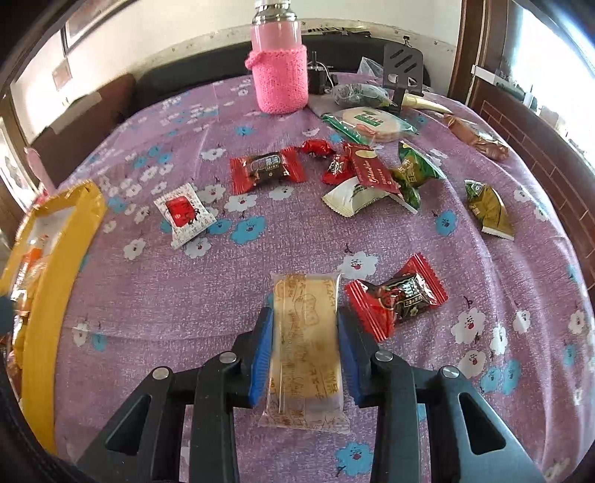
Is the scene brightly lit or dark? It is brightly lit, with strong light coming in at the right.
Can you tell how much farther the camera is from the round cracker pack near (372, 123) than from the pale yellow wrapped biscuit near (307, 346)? 12.3 cm
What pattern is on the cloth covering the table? It has white and blue flowers scattered over a purple background.
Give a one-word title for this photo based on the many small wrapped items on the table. Snacks
